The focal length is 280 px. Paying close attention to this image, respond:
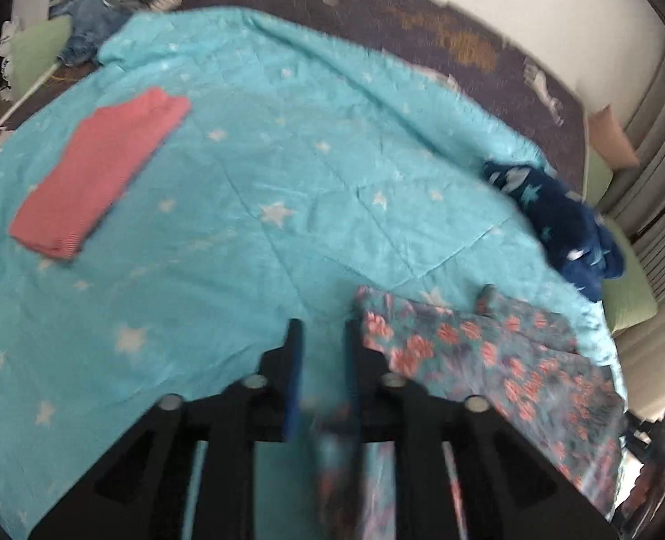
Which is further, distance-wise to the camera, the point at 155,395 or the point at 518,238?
the point at 518,238

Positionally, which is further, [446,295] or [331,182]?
[331,182]

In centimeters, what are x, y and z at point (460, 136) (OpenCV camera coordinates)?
(31.7, -32.5, 57.6)

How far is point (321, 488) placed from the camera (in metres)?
0.099

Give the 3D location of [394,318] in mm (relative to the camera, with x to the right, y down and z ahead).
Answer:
(39, 30, 170)

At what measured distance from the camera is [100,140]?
0.234 meters

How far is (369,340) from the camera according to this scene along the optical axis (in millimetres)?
152

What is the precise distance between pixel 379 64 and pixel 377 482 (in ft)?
2.499

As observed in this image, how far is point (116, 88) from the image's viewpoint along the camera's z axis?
1.098ft

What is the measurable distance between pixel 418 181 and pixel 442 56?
707mm

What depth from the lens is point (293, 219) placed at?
20.9cm

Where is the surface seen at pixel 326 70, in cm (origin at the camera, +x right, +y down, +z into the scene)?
(-1.0, -45.4, 51.8)

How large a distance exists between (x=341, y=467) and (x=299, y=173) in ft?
0.756

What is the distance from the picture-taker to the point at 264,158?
25.4 cm

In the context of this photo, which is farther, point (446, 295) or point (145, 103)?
point (145, 103)

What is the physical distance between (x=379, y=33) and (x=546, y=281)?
0.803m

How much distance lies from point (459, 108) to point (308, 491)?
79.6cm

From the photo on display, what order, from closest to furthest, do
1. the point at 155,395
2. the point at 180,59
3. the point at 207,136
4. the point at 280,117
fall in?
the point at 155,395 → the point at 207,136 → the point at 280,117 → the point at 180,59

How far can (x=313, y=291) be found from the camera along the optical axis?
176 millimetres

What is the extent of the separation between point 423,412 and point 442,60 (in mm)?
955

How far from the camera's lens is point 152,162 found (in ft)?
0.824

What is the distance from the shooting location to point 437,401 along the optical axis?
0.236ft

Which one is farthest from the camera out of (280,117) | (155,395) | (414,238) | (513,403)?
(280,117)
